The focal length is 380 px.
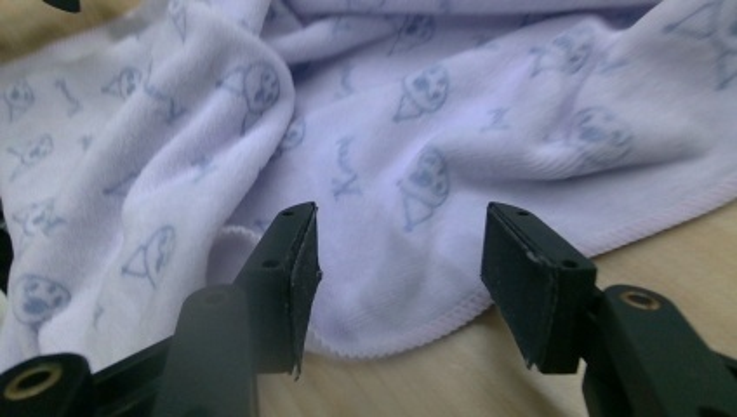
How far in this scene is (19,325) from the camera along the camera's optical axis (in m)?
0.129

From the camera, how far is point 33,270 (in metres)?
0.135

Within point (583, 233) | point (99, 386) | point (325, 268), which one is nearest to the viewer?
point (99, 386)

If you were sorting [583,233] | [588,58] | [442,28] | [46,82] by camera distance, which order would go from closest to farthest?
[583,233]
[588,58]
[442,28]
[46,82]

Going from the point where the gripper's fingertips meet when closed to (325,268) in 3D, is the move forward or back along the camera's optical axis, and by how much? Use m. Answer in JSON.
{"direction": "forward", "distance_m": 0.024}

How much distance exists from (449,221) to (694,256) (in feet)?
0.262

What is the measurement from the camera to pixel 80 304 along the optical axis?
135 mm

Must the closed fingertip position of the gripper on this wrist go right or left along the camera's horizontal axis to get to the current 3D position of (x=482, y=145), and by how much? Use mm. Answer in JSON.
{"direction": "right", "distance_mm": 32}

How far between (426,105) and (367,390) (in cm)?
11.2

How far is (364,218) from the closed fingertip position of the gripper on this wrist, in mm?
31

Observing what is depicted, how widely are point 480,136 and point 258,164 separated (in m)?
0.088

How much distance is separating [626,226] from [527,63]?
0.259ft

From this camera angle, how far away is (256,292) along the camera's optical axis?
72mm

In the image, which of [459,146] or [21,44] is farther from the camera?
[21,44]

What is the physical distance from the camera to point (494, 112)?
146mm

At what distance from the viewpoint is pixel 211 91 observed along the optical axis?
0.168m

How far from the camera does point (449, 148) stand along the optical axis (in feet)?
0.440

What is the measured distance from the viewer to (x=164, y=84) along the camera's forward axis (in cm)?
16.6

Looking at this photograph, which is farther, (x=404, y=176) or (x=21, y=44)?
(x=21, y=44)

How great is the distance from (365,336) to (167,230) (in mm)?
74

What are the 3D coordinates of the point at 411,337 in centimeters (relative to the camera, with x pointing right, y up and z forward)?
(1.5, -4.5, 12.9)

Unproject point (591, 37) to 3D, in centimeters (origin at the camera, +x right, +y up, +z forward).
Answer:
(9.6, 7.3, 16.1)

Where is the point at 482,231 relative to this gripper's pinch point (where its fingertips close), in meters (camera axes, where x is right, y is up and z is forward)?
(0.029, -0.001, 0.012)

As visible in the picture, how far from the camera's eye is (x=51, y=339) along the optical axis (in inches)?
4.91

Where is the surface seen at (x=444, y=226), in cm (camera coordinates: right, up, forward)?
(2.6, -0.6, 13.0)

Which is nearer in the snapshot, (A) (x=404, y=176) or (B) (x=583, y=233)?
(B) (x=583, y=233)

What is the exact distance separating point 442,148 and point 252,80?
0.092m
